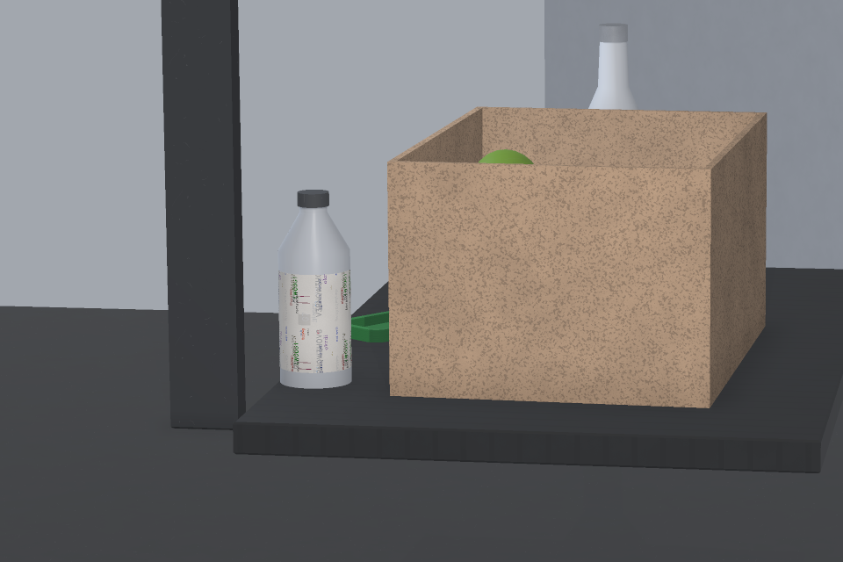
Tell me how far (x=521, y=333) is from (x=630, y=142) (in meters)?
0.413

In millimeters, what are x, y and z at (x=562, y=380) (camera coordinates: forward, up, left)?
(3189, -92, -130)

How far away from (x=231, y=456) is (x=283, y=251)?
3.482 meters

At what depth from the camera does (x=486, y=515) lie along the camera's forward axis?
20.432 feet

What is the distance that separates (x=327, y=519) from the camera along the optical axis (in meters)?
6.214

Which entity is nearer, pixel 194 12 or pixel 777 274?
pixel 777 274

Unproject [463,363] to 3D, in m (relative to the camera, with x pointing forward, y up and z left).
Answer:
(3.208, -0.077, -0.039)

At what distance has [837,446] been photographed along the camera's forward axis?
6.744m

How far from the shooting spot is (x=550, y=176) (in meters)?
3.158

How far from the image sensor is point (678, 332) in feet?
10.357

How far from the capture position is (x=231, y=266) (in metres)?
6.874

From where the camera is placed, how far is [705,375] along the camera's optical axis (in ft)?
10.362

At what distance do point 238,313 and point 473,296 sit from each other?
3.738 meters

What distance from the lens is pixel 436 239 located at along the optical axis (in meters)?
3.192

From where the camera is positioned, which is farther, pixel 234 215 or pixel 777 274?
pixel 234 215

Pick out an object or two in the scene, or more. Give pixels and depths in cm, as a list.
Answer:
- bottle (314, 299): 324.8 cm

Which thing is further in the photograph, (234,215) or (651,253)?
(234,215)

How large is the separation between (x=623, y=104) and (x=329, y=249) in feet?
1.529
